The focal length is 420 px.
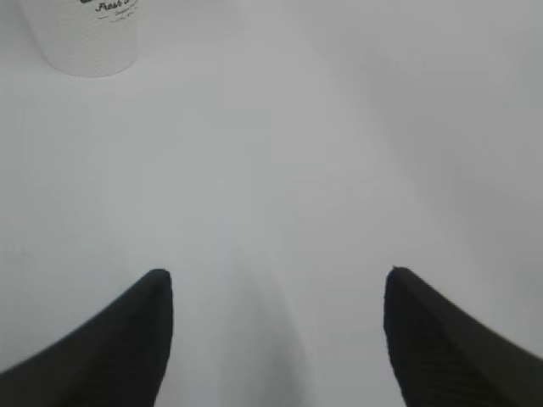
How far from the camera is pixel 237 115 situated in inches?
10.31

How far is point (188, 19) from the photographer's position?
1.051 ft

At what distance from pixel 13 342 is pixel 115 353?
0.11m

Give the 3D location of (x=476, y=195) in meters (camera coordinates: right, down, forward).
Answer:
(0.123, 0.003, 0.252)

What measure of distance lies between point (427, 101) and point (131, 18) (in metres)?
0.21

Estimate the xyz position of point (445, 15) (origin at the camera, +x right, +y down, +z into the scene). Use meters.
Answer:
(0.162, -0.163, 0.394)

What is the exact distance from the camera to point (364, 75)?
12.26 inches

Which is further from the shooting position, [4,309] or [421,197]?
[421,197]

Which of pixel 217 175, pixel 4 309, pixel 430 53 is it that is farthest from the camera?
pixel 430 53

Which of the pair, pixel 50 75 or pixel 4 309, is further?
pixel 50 75

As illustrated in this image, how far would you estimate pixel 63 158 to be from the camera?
219 mm

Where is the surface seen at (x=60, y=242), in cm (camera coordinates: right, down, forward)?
(-9.5, 2.4, 18.9)

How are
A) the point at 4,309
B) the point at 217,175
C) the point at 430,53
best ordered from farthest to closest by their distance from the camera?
the point at 430,53 → the point at 217,175 → the point at 4,309

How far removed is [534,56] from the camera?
373mm

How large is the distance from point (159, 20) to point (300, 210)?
191 mm

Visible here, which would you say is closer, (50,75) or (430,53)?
(50,75)

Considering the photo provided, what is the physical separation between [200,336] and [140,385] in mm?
82

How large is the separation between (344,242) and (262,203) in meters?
0.05

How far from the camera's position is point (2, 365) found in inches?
6.10

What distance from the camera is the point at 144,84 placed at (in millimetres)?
266

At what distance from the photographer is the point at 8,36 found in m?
0.27

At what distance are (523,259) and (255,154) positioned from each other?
157mm

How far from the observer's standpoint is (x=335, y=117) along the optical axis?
27.6 cm
